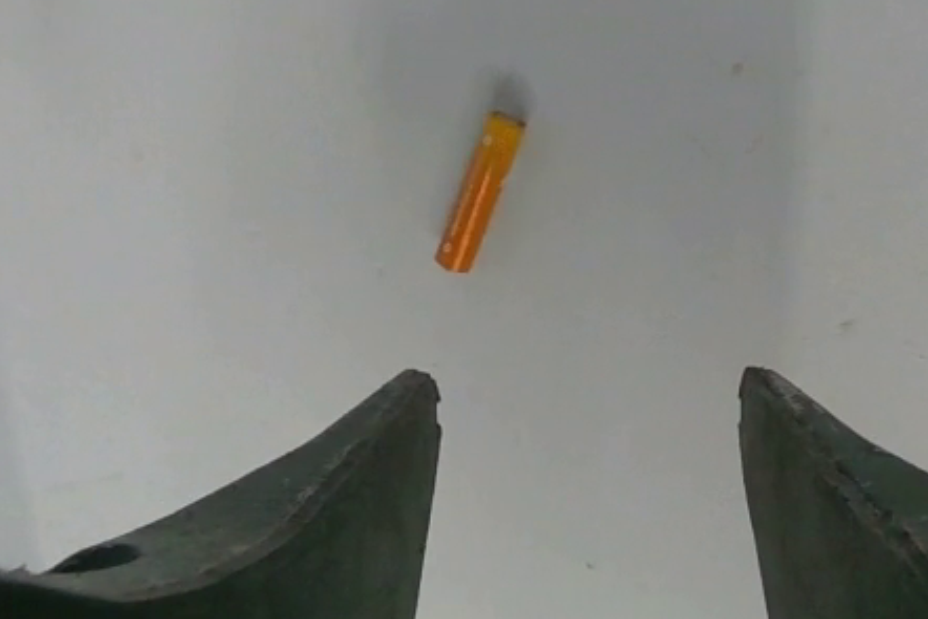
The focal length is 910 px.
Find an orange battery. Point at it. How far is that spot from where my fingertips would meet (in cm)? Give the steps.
Where the fingertips would meet: at (587, 393), depth ≈ 14.9 cm
Orange battery: at (500, 139), depth ≈ 22.8 cm
Forward = object depth - fingertip depth = 22.8 - 14.9 = 7.9 cm
Right of the fingertips ≈ -2.2 cm
Down from the fingertips ≈ -5.5 cm
Total distance = √(forward² + right² + down²) = √(7.9² + (-2.2)² + (-5.5)²) = 9.9 cm
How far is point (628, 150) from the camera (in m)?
0.23
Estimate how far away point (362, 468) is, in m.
0.10
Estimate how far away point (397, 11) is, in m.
0.23
